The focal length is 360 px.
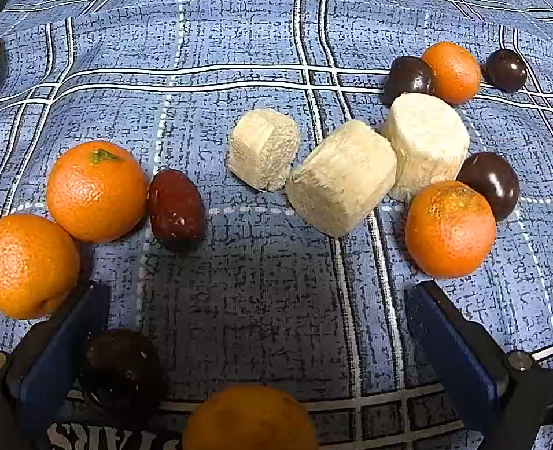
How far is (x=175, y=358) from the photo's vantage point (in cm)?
10.3

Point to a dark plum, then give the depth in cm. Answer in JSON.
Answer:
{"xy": [121, 369], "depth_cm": 8.4}

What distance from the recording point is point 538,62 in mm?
200

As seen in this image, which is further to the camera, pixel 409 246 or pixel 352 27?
pixel 352 27

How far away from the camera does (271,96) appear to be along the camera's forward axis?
6.25 inches

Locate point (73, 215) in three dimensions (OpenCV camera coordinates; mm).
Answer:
(-63, -2, 98)

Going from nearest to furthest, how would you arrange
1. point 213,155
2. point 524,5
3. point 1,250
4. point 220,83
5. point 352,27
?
point 1,250 < point 213,155 < point 220,83 < point 352,27 < point 524,5

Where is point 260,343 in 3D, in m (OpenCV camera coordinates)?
(-0.005, 0.037, 0.107)

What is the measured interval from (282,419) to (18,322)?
95mm

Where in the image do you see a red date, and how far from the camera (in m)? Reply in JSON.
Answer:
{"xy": [176, 207], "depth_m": 0.113}

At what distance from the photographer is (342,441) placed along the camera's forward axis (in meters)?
0.093

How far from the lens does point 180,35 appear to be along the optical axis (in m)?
0.181

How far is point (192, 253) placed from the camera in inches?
4.81

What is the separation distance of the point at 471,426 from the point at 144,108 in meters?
0.171

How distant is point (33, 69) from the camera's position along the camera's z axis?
169mm

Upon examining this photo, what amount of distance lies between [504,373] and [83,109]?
19.2cm

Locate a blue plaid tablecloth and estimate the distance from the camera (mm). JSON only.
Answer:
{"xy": [236, 33], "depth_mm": 184}

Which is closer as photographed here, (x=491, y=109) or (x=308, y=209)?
(x=308, y=209)

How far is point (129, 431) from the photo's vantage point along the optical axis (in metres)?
0.089

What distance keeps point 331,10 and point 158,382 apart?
0.675 ft
